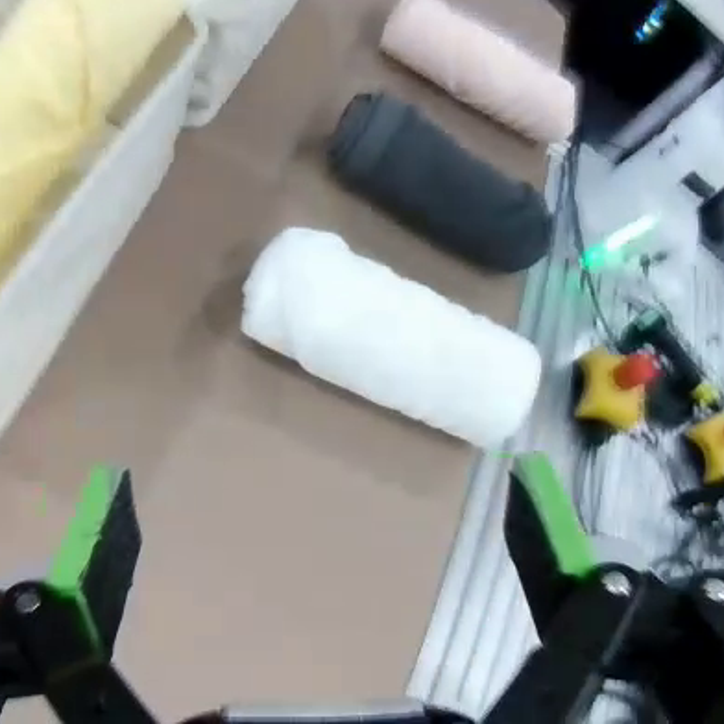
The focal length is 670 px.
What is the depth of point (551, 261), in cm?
84.3
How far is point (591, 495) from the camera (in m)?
0.70
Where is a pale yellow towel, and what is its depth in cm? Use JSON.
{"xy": [84, 32], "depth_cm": 34.3}
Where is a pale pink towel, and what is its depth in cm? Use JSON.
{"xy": [429, 36], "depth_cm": 61.4}
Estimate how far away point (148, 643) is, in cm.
34.9
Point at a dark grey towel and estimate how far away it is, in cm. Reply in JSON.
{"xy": [392, 156], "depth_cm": 51.7}
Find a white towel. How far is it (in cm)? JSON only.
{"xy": [359, 325], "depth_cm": 42.4}
